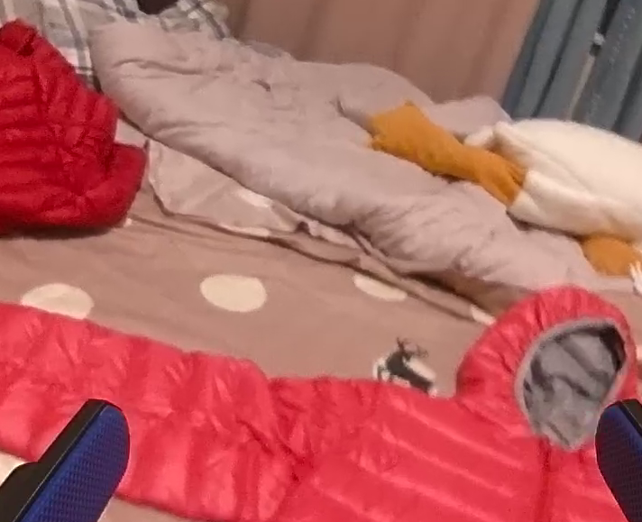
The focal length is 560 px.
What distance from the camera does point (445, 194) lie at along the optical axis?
2.395ft

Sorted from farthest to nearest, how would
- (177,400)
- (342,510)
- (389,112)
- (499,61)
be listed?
(499,61) → (389,112) → (177,400) → (342,510)

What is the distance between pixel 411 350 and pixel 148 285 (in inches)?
10.26

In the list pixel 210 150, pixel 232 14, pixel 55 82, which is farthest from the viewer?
pixel 232 14

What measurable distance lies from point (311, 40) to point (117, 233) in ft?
3.506

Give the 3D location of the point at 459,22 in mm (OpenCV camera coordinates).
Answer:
(342, -600, 1287)

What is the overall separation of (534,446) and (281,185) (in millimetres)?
466

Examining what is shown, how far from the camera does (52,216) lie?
19.84 inches

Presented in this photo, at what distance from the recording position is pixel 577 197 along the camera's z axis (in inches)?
28.94

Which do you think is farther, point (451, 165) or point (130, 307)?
point (451, 165)

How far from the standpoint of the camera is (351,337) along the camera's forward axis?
53.1 centimetres

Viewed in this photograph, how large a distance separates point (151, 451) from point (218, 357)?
0.100 m

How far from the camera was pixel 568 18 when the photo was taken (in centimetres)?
114.3

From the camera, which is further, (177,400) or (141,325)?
(141,325)

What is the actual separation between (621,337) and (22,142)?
2.190ft

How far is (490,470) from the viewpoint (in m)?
0.389

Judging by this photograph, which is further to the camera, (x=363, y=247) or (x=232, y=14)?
(x=232, y=14)

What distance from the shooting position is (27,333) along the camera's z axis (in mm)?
362

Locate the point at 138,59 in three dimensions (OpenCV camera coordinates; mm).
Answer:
(-310, -332, 858)

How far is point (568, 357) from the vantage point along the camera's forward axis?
527mm

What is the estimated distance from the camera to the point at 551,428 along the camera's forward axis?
45.7 centimetres

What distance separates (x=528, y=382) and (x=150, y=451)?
0.349 metres

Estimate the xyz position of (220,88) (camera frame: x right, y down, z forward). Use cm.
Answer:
(-17.4, -29.1, 91.0)
